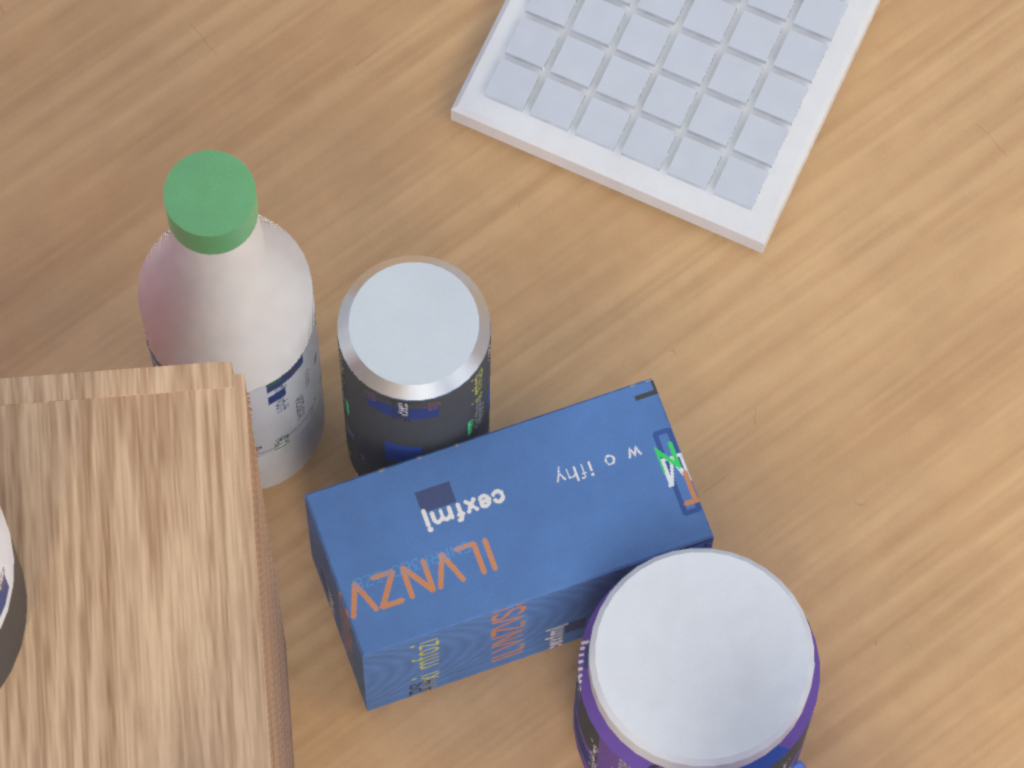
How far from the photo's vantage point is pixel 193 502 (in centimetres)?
127.4

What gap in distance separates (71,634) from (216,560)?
4.8cm

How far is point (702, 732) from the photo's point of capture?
147.2 centimetres

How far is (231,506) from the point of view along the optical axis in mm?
1274

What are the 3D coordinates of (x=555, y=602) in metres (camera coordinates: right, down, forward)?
(0.015, 0.077, 1.523)

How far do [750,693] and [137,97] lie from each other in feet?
1.17

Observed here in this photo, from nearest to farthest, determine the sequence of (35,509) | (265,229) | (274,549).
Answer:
(35,509)
(265,229)
(274,549)

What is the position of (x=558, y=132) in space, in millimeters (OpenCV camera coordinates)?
(18, -95, 1633)

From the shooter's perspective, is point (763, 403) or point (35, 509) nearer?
point (35, 509)

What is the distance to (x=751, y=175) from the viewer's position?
63.96 inches

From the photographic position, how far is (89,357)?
1.62 meters

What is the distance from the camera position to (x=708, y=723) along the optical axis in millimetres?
1473

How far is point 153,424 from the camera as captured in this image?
4.206 ft

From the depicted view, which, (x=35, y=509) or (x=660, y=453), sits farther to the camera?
(x=660, y=453)

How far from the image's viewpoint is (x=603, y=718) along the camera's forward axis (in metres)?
1.49

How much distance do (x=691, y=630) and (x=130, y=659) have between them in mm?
284

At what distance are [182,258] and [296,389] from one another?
0.12m
